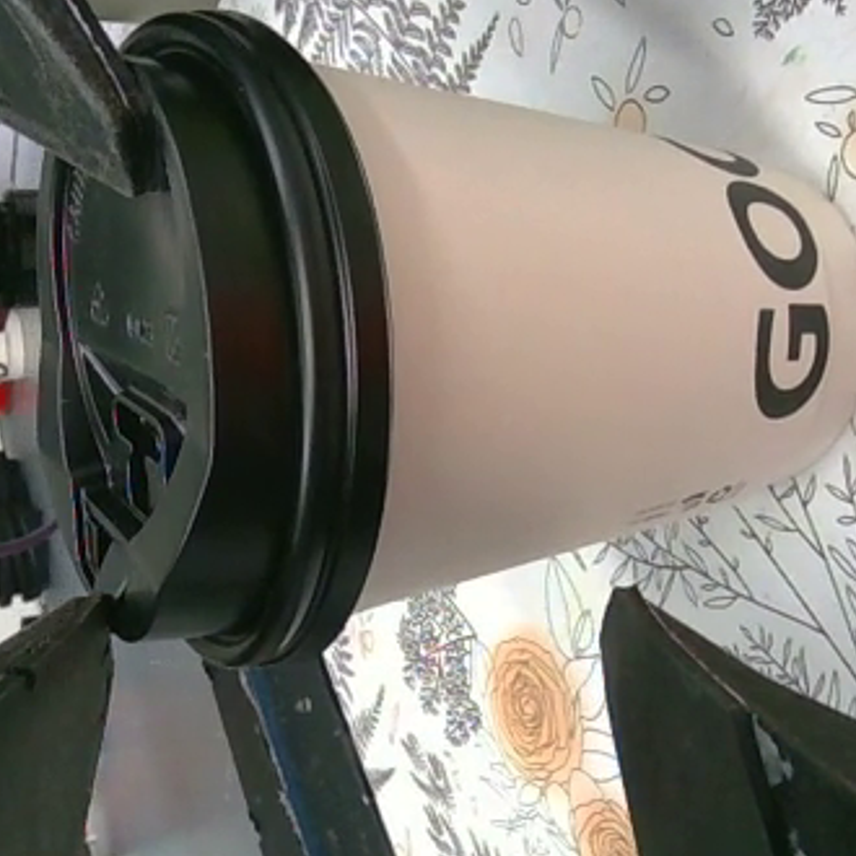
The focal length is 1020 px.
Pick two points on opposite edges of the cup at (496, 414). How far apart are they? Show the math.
True span ≈ 11.9 cm
Endpoints: (42, 288), (747, 484)
Apparent span = √((747 - 42)² + (484 - 288)²) = 732 px
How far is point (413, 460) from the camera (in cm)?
11.9
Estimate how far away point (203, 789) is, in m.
0.542
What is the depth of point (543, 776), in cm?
26.6
